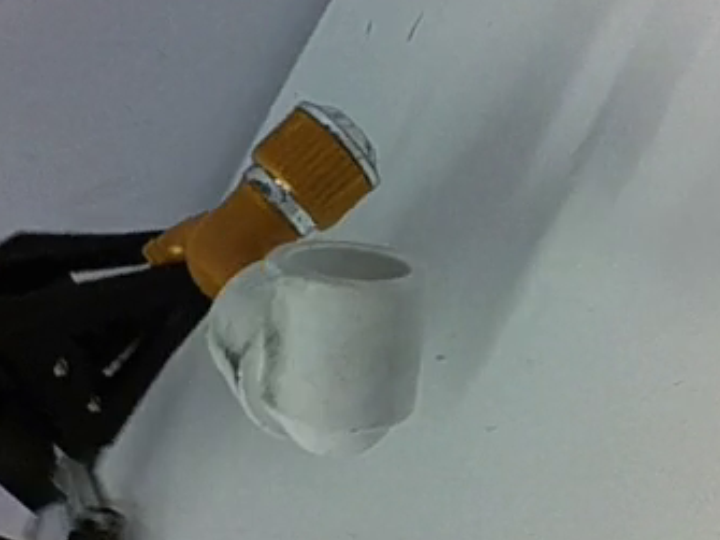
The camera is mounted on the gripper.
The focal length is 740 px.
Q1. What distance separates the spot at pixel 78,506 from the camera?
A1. ~0.698 metres.

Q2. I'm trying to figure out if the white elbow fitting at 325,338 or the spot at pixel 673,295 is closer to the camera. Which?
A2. The white elbow fitting at 325,338.

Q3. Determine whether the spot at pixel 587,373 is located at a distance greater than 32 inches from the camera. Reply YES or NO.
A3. NO.

